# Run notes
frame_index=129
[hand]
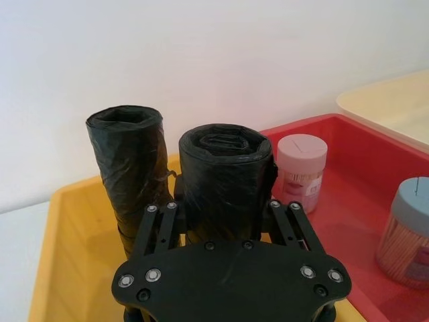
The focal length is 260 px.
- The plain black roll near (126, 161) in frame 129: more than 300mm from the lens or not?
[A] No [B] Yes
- A
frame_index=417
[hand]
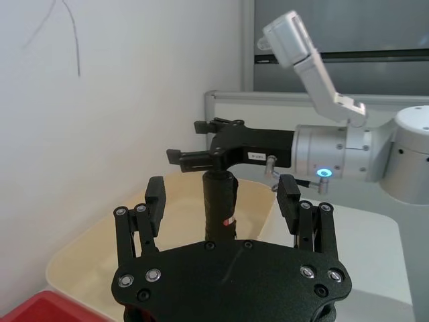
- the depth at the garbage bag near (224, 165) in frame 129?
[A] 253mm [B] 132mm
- B
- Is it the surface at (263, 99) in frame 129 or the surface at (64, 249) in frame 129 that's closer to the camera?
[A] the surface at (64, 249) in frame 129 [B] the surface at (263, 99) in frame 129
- A
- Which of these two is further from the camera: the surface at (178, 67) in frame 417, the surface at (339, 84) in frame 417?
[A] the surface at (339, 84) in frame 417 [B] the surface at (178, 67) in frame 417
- A
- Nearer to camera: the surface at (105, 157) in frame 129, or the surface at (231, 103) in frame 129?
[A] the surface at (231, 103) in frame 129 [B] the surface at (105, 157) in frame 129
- B
